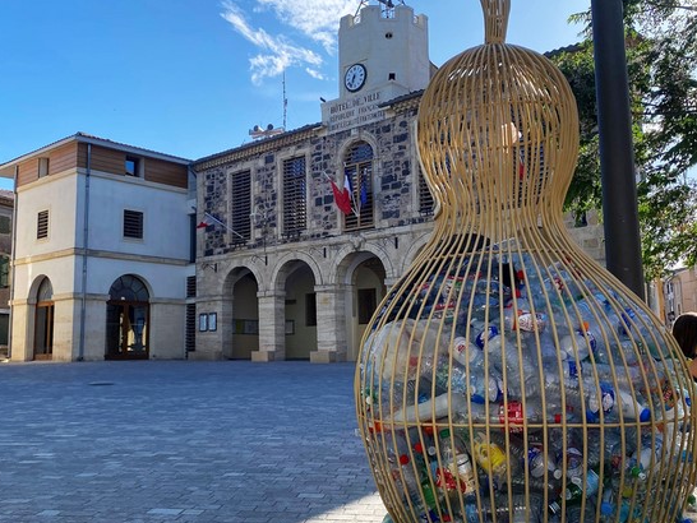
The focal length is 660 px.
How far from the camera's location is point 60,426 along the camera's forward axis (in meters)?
7.37

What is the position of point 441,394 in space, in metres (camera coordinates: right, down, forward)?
(0.24, 0.35, 1.79)

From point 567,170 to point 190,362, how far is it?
72.6ft

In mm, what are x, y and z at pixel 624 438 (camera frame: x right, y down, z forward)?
(680, 437, 1700)

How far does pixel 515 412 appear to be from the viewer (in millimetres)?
1695

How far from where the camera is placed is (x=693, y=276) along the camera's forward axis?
156 ft

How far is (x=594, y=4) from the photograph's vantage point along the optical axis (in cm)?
356

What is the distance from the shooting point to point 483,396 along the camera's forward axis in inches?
67.9

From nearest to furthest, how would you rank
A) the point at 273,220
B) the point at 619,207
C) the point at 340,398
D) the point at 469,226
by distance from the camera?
the point at 469,226, the point at 619,207, the point at 340,398, the point at 273,220

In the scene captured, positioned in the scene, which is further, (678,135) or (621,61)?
(678,135)

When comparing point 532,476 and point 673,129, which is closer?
point 532,476

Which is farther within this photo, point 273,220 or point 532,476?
point 273,220

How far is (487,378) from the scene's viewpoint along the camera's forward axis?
171cm

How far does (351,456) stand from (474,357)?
4120 millimetres

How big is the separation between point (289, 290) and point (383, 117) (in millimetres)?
8176

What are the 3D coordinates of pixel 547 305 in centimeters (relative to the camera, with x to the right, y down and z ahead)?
(53, 12, 182)

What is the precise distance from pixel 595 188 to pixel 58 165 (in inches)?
866

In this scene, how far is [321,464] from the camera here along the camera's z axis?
5286 mm

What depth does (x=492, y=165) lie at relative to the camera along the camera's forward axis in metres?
2.10

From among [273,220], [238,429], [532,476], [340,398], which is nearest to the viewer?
[532,476]

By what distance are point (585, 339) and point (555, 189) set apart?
0.55 m

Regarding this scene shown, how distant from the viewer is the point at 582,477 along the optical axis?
1.67m

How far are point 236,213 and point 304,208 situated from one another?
335 cm
